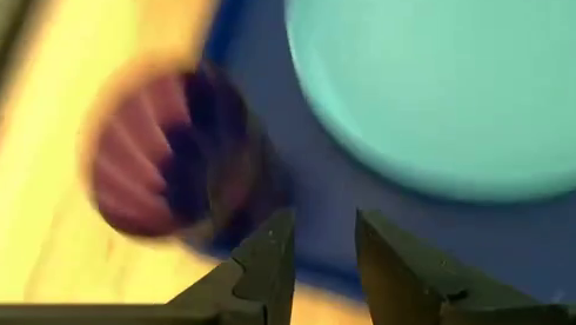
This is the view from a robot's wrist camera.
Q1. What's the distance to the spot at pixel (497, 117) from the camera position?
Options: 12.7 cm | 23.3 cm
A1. 23.3 cm

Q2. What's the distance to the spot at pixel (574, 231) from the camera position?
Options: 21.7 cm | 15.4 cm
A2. 21.7 cm

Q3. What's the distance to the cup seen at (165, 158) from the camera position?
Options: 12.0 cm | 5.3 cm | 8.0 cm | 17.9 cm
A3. 17.9 cm

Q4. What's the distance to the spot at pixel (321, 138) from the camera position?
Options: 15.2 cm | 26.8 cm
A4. 26.8 cm

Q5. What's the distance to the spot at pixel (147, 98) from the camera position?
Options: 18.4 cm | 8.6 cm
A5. 18.4 cm

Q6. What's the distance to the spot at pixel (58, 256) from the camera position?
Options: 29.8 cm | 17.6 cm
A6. 29.8 cm

